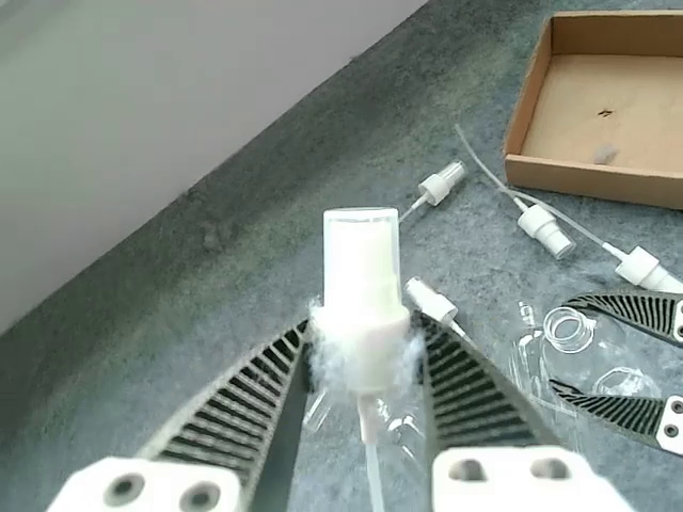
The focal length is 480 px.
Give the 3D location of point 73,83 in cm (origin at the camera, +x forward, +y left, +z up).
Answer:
(41.6, 23.2, 14.9)

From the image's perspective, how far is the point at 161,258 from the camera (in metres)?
0.518

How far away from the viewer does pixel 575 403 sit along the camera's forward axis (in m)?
0.245

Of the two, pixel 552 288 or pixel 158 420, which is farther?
pixel 158 420

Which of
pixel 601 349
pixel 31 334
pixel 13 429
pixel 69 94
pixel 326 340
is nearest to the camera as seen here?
pixel 326 340

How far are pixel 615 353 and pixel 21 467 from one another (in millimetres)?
530

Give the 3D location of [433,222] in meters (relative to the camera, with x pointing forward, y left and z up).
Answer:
(0.423, -0.081, 0.030)

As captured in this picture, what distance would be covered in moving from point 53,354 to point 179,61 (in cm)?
33.0

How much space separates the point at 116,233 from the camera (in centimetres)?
54.3

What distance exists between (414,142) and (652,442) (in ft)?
1.081

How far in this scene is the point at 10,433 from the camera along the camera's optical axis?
0.485 meters

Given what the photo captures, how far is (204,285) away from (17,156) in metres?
0.200

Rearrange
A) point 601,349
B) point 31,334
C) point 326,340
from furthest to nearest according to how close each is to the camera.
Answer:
point 31,334
point 601,349
point 326,340

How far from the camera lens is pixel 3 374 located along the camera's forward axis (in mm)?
524

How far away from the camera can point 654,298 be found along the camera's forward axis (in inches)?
9.02

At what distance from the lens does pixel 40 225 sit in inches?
19.33

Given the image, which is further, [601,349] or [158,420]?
[158,420]

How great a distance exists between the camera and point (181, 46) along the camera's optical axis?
1.443 feet

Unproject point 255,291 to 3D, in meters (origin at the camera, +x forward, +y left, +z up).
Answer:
(0.457, 0.082, -0.034)

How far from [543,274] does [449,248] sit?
7.6 centimetres

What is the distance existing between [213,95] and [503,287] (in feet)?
1.102

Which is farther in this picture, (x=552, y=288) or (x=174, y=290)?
(x=174, y=290)

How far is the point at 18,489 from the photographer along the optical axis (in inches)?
17.83
